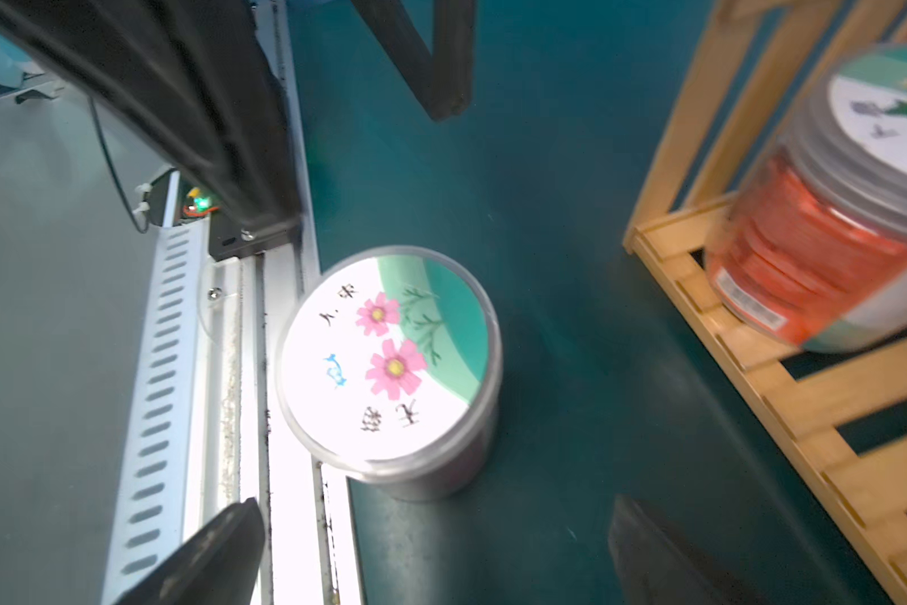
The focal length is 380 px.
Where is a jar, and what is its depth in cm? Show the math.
Pixel: (841, 248)
Endpoints: (840, 66), (840, 351)
Size in pixels = 351 − 66 = 285 px
Real size ≈ 11.1 cm
Distance = focal length × real size ÷ size in pixels = 380 × 11.1 ÷ 285 = 14.8 cm
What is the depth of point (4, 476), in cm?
23.0
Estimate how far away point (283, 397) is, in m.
0.137
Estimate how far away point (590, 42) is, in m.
0.368
